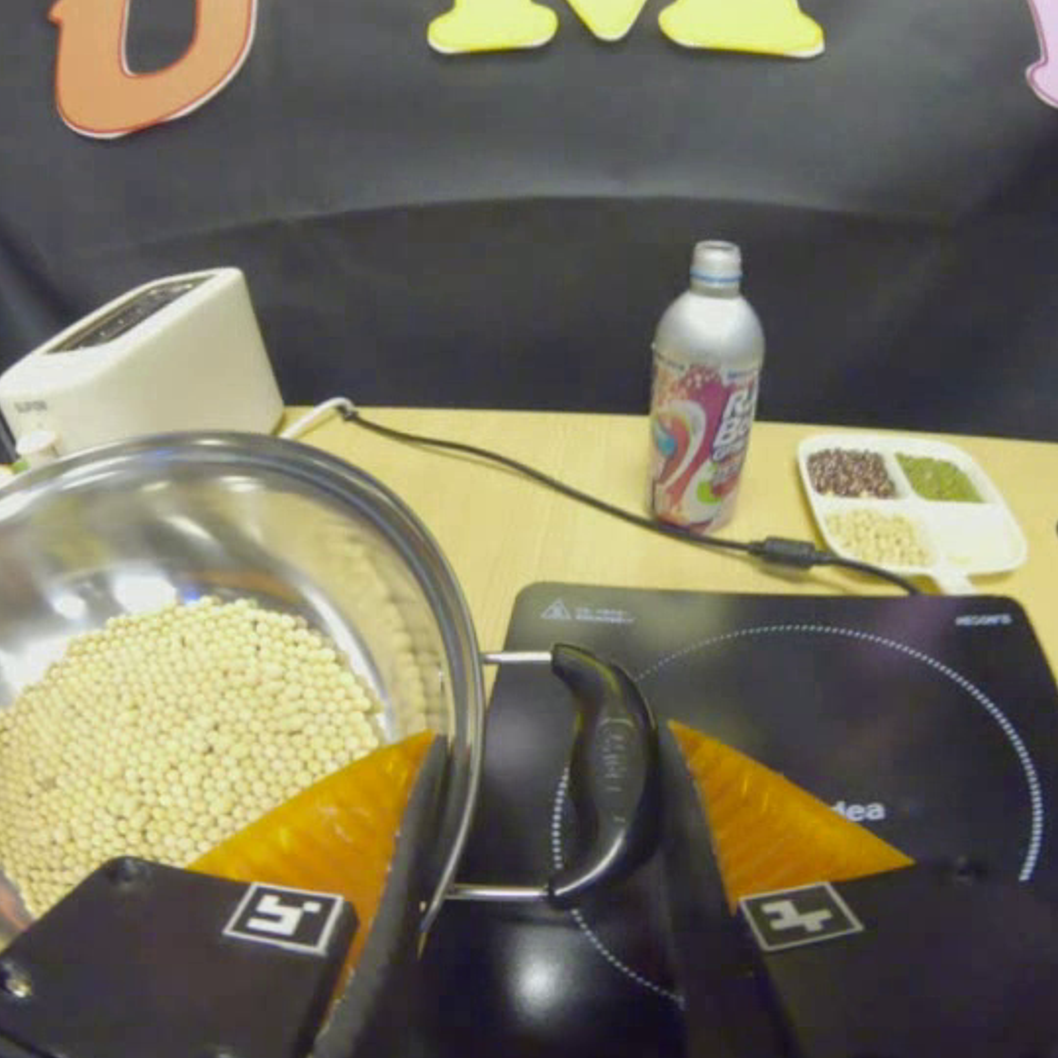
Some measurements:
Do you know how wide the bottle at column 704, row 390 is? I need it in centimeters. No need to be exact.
7 cm
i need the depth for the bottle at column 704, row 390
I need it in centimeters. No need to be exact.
34 cm
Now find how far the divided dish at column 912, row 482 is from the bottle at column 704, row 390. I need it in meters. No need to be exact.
0.21 m
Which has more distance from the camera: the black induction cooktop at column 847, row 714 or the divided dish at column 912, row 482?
the divided dish
